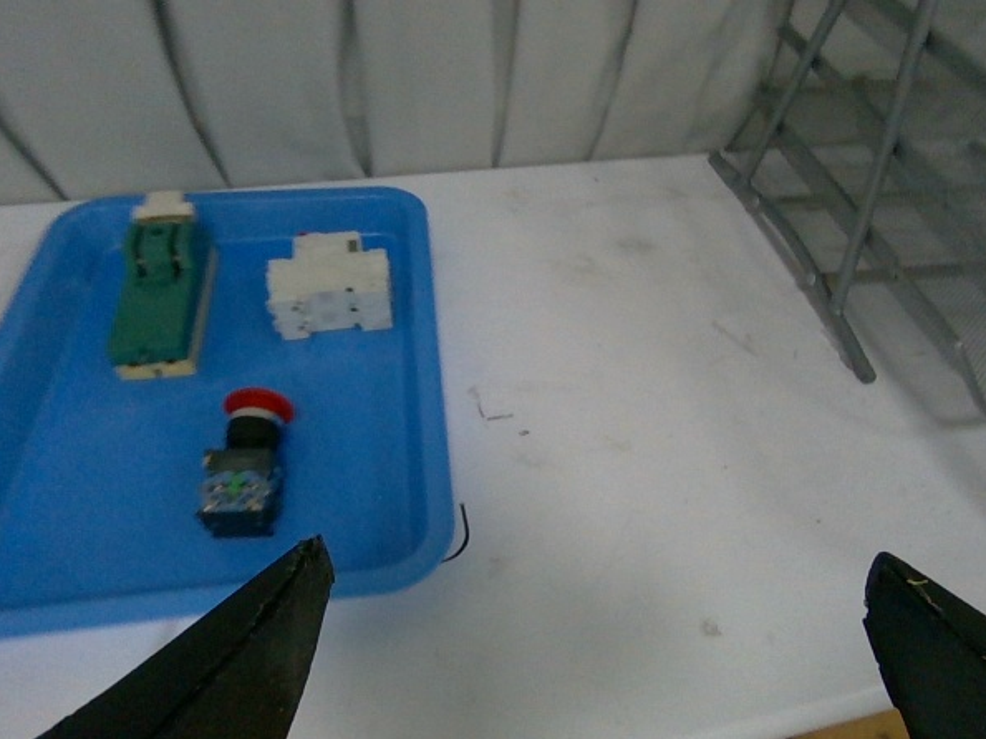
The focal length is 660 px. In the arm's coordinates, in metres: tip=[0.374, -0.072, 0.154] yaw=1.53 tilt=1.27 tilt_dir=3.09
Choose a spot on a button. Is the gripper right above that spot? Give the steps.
Button: pixel (247, 468)
Going straight down, the gripper lands: below the image
Error right in the image ≈ -0.142 m
Error up in the image ≈ 0.154 m
Image right, in the arm's axes = (cos(yaw), sin(yaw)) = (cos(1.53), sin(1.53)) = (0.041, 0.999)
Image up, in the arm's axes = (-sin(yaw), cos(yaw)) = (-0.999, 0.041)
Move = error right × image right + error up × image up = -0.142 × (0.041, 0.999) + 0.154 × (-0.999, 0.041) = (-0.160, -0.136) m
New position = tip + move = (0.374, -0.072) + (-0.160, -0.136) = (0.214, -0.208) m
Length of the move = √((-0.160)² + (-0.136)²) = 0.210 m
Lined up (within 0.02 m)? 0.210 ≥ 0.02, so no
